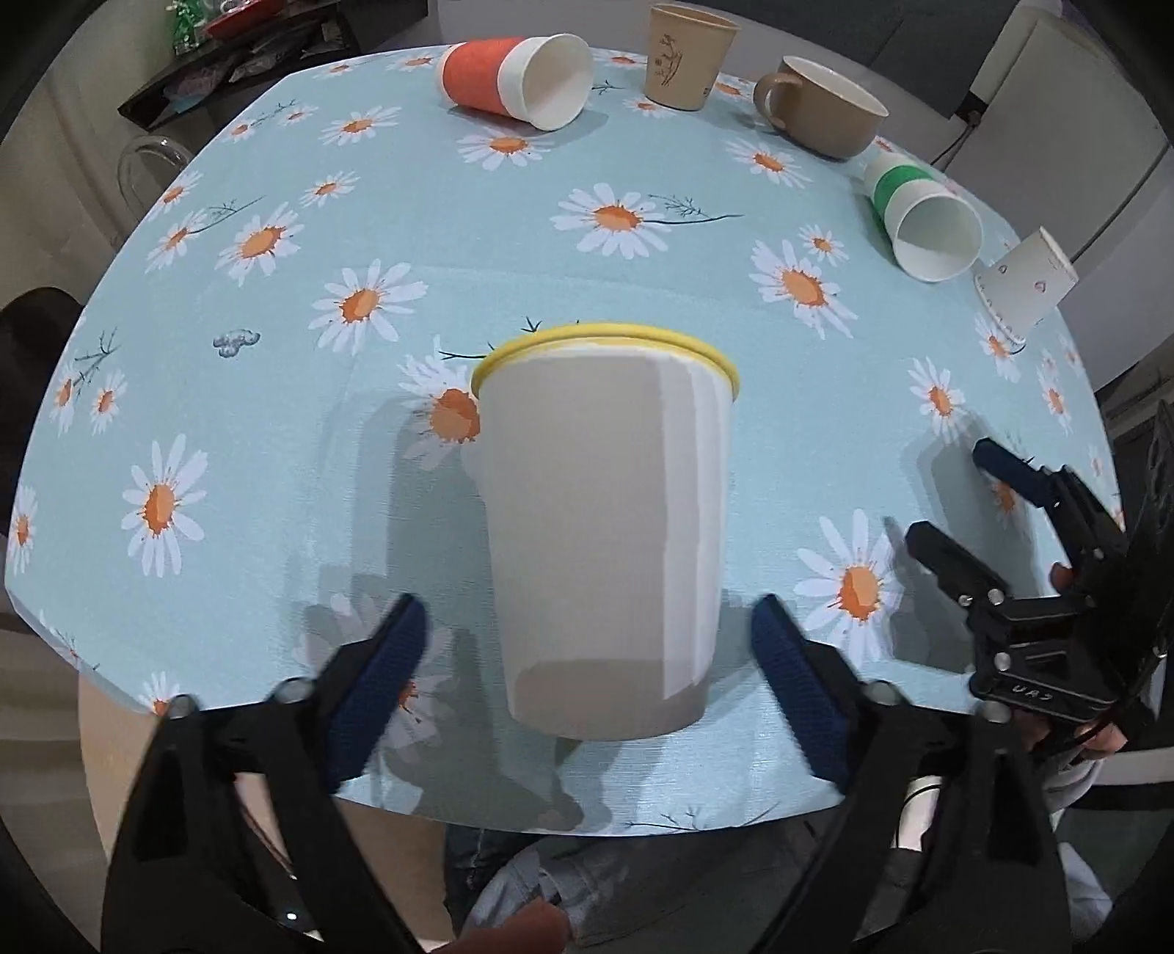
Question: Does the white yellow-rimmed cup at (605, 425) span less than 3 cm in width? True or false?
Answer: false

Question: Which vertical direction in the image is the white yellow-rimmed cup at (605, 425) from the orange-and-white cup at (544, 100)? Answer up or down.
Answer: down

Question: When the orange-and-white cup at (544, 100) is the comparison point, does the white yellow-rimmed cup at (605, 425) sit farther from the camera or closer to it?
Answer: closer

